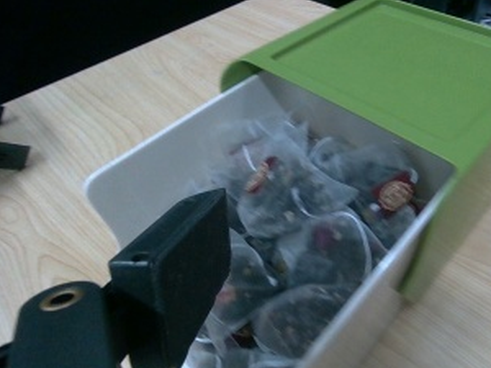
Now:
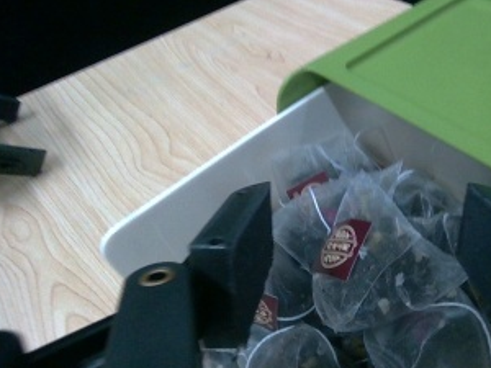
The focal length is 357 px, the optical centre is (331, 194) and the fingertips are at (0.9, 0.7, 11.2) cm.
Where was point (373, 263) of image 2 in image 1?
[279, 183]
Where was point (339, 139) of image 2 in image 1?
[277, 118]
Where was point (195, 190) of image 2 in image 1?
[154, 154]
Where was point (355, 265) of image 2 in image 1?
[264, 183]
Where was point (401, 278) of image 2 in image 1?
[298, 193]
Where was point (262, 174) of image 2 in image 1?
[211, 142]
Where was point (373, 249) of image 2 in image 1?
[278, 174]
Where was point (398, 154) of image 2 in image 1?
[324, 128]
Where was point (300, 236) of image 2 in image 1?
[236, 181]
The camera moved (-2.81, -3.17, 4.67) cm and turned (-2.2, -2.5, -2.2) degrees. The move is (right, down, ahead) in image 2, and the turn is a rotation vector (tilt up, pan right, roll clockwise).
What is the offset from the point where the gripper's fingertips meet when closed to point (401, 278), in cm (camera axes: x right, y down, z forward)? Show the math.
Match in image 1: (298, 193)
Lens distortion: small
Without the rotation = (298, 193) rotated by (2.2, 2.5, 2.2) degrees = (314, 178)
Parallax in y = 178 - 278 = -100 px
Pixels from centre = 178 - 194 = -16 px
Depth = (focal length * move down - pixels from centre * move ahead) / parallax = (357 * (-3.17) - (-16) * 4.67) / (-100) = (-1131.69 - (-74.72)) / (-100) = -1056.97 / (-100) = 10.6 cm
Right of the camera = (x - centre x) * depth / focal length = (401 - 331) * 10.6 / 357 = 2.1 cm
Down from the camera = (y - centre y) * depth / focal length = (278 - 194) * 10.6 / 357 = 2.5 cm
Offset = (right, down, depth) - fingertips = (2.1, 2.5, 10.6) - (0.9, 0.7, 11.2) = (1.2, 1.8, -0.6) cm
Between the fingers? maybe
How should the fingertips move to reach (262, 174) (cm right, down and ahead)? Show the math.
Match in image 1: (211, 142)
Lens distortion: small
Without the rotation = (211, 142) rotated by (2.2, 2.5, 2.2) degrees = (230, 124)
Parallax in y = 124 - 174 = -50 px
Pixels from centre = 124 - 194 = -70 px
Depth = (focal length * move down - pixels from centre * move ahead) / parallax = (357 * (-3.17) - (-70) * 4.67) / (-50) = (-1131.69 - (-326.9)) / (-50) = -804.79 / (-50) = 16.1 cm
Right of the camera = (x - centre x) * depth / focal length = (262 - 331) * 16.1 / 357 = -3.1 cm
Down from the camera = (y - centre y) * depth / focal length = (174 - 194) * 16.1 / 357 = -0.9 cm
Offset = (right, down, depth) - fingertips = (-3.1, -0.9, 16.1) - (0.9, 0.7, 11.2) = (-4.0, -1.6, 4.9) cm
Between the fingers? no
